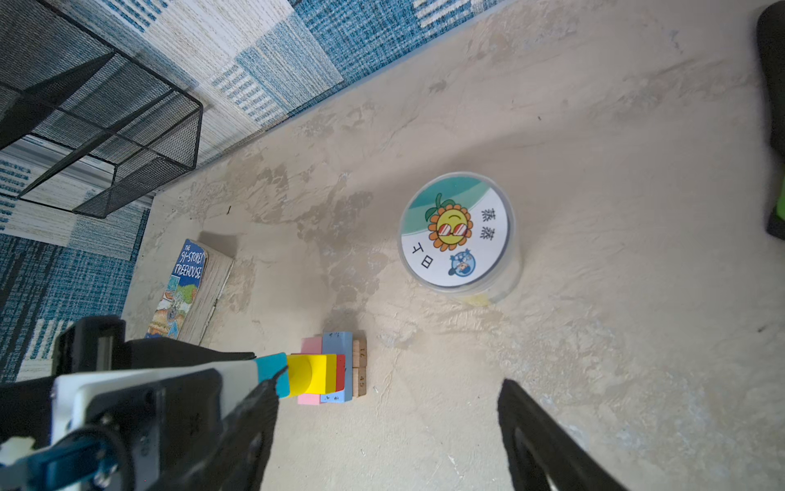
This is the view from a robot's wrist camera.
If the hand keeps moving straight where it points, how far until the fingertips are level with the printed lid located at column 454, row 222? About 11.6 cm, forward only.
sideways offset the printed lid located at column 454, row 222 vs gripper 4.8 cm to the right to line up with the printed lid located at column 454, row 222.
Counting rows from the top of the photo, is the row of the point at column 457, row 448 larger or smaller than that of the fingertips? The row number is larger for the point at column 457, row 448.
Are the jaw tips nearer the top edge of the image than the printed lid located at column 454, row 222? No.
